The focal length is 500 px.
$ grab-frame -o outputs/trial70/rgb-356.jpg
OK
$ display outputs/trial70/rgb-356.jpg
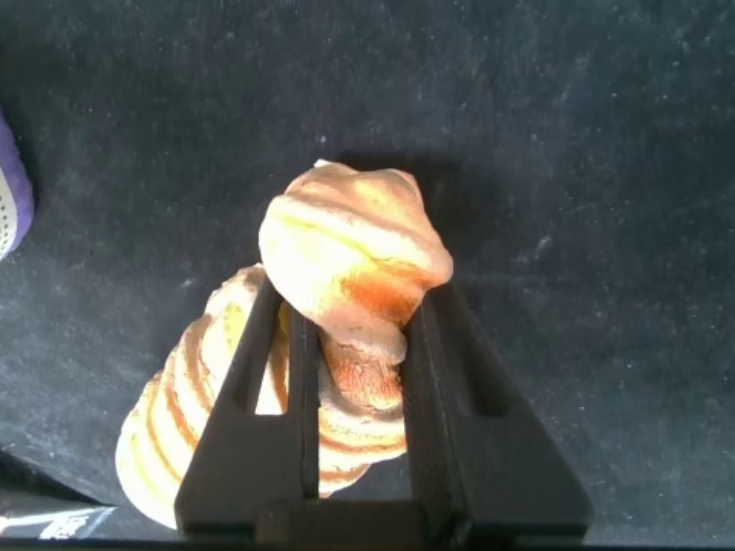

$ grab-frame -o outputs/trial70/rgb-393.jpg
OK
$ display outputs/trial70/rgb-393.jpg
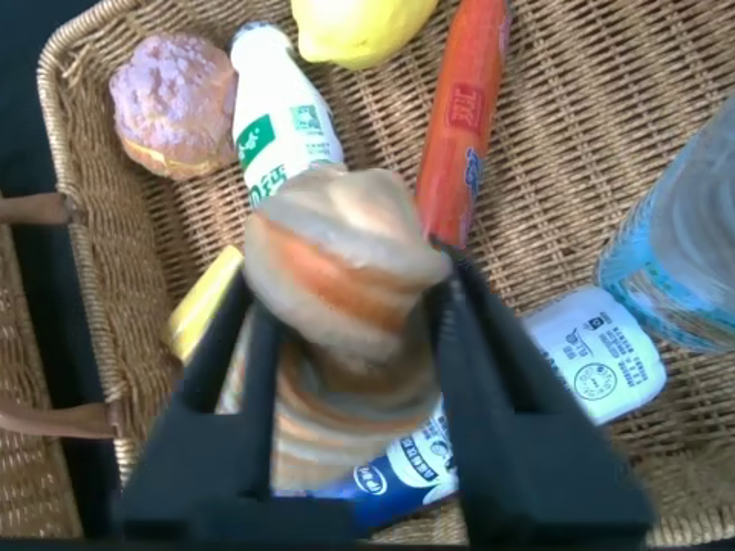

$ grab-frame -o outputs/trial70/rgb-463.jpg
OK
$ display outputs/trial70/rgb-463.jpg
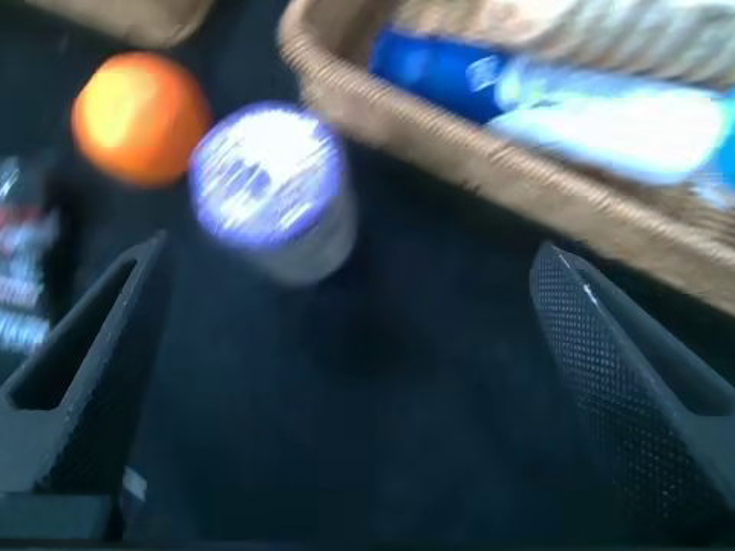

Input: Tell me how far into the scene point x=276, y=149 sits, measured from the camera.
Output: 206 mm
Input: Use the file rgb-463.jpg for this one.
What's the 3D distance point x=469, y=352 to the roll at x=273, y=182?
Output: 163 mm
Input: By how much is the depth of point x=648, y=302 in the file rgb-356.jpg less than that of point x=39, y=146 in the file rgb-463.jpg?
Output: 218 mm
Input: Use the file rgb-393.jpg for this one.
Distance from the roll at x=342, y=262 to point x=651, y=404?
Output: 200 mm
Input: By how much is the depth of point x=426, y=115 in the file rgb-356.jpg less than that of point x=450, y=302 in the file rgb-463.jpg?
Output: 203 mm
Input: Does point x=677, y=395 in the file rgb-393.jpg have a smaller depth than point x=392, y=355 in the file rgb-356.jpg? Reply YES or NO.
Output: NO
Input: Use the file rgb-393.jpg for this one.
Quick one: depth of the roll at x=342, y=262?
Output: 89 mm
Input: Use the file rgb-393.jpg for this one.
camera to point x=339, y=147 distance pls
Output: 243 mm
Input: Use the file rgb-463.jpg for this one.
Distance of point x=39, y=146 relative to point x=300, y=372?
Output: 255 mm
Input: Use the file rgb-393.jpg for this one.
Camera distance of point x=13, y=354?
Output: 289 mm
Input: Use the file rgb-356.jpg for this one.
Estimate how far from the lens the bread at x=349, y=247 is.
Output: 93 mm
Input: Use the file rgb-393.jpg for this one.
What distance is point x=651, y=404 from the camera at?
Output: 230 mm
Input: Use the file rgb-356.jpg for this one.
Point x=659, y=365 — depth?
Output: 133 mm
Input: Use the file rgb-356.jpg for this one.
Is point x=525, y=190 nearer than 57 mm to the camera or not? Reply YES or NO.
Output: NO
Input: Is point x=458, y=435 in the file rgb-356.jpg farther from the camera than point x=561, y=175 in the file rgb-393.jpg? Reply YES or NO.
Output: NO
